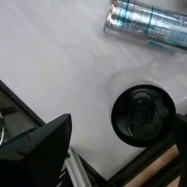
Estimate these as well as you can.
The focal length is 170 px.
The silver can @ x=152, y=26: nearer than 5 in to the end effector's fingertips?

No.

